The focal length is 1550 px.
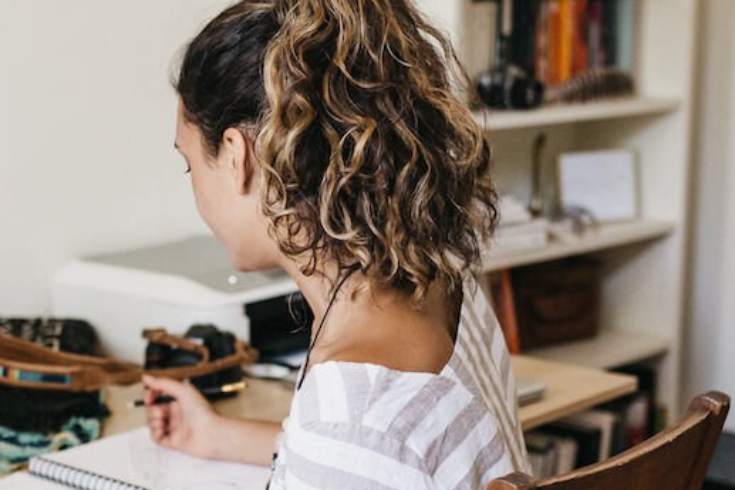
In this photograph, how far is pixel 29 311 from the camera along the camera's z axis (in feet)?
8.36

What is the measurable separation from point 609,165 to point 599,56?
0.24 m

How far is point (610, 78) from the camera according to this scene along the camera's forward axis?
3.41m

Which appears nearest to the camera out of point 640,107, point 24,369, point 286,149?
point 286,149

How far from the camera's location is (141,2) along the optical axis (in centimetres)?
266

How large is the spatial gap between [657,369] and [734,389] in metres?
0.30

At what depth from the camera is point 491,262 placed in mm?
3012

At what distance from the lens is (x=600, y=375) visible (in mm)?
2508

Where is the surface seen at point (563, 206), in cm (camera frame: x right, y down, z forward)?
(42, -8, 339)

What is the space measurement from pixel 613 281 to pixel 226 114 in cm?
223

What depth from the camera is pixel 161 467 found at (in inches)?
76.0

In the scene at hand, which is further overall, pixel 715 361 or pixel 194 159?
pixel 715 361

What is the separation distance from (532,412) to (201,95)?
0.94m

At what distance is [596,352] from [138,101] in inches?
47.4

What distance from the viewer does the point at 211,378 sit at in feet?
7.39

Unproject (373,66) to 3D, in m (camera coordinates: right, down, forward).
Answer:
(0.00, -0.16, 1.41)

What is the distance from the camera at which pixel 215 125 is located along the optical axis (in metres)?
1.48

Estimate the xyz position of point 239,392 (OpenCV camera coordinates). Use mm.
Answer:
(-191, 221, 2306)

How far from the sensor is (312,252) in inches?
56.2

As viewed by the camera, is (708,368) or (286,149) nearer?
(286,149)

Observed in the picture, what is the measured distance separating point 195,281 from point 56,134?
383 mm

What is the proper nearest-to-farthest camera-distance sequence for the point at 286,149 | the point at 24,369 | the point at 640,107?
the point at 286,149 < the point at 24,369 < the point at 640,107
